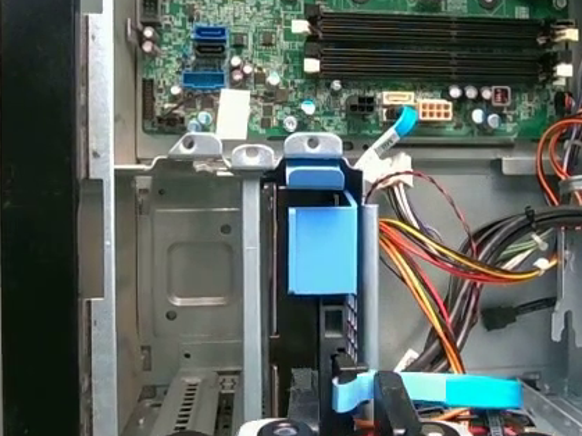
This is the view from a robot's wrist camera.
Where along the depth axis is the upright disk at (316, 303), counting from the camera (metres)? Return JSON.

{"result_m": 0.17}

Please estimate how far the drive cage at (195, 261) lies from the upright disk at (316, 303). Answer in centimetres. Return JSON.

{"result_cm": 16}

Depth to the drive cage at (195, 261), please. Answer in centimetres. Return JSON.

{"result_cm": 31}

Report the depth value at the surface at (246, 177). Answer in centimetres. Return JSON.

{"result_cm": 16}

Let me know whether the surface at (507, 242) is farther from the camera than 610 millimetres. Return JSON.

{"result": false}

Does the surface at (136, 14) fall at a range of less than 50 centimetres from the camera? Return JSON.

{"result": true}

